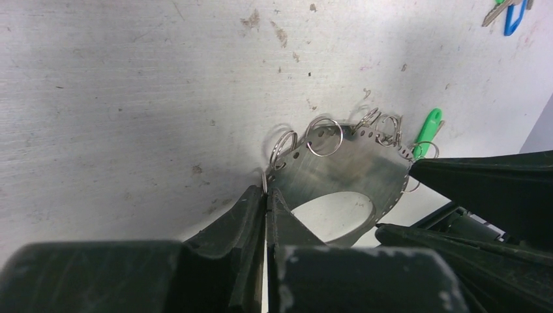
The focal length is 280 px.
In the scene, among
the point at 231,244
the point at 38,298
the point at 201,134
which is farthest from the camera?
the point at 201,134

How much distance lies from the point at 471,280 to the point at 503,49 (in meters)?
0.262

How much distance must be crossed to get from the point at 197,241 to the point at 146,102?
0.058 meters

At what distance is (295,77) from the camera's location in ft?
0.459

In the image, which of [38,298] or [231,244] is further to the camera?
[231,244]

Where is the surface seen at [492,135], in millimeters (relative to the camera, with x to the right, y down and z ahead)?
(296, -33, 381)

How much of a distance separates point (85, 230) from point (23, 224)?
0.019 m

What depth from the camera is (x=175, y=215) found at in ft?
0.442

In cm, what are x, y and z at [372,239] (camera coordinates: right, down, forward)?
(10.2, 8.4, 29.7)

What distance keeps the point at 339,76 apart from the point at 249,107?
0.193 feet

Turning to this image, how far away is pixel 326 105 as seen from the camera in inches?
6.39

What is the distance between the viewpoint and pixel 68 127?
3.68 inches

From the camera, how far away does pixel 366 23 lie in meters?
0.152

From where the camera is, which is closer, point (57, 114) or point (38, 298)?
point (38, 298)

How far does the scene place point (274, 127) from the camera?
0.147 meters

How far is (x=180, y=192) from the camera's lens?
0.131 m

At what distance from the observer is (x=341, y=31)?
0.144 m
